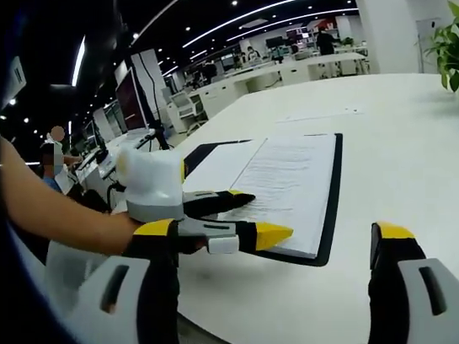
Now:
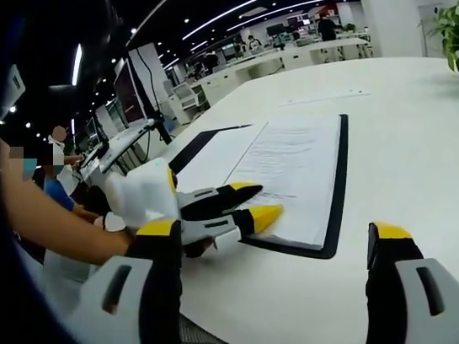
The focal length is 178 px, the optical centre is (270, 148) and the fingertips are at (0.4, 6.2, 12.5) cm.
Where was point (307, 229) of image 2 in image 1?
[303, 240]
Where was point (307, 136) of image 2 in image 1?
[304, 154]
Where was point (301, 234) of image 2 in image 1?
[298, 244]
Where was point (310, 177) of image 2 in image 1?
[306, 193]
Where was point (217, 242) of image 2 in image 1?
[212, 244]
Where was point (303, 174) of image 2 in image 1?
[300, 191]
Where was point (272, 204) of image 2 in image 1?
[270, 217]
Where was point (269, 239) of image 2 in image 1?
[267, 248]
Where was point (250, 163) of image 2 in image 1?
[249, 178]
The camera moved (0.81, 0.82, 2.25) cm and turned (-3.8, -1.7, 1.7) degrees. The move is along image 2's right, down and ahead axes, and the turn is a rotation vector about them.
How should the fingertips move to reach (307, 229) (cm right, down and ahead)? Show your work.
In image 1: (303, 240)
Lens distortion: too large to triangulate
Depth by eye ≈ 18.3 cm
Right of the camera ≈ 4.2 cm
Down from the camera ≈ 9.1 cm
From the fingertips = (right, down, depth) - fingertips = (4.2, 9.1, 18.3) - (0.4, 6.2, 12.5) = (3.8, 2.9, 5.8) cm
Between the fingers? no
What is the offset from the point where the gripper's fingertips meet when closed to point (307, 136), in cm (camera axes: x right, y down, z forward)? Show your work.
In image 1: (304, 154)
Lens distortion: small
Without the rotation = (304, 154) rotated by (3.8, 1.7, -1.7) degrees = (310, 141)
Shift in y = 141 - 136 = 5 px, too small to triangulate
Depth by eye ≈ 34.1 cm
Right of the camera ≈ 7.3 cm
Down from the camera ≈ -2.4 cm
From the fingertips = (right, down, depth) - fingertips = (7.3, -2.4, 34.1) - (0.4, 6.2, 12.5) = (6.9, -8.6, 21.6) cm
Between the fingers? no
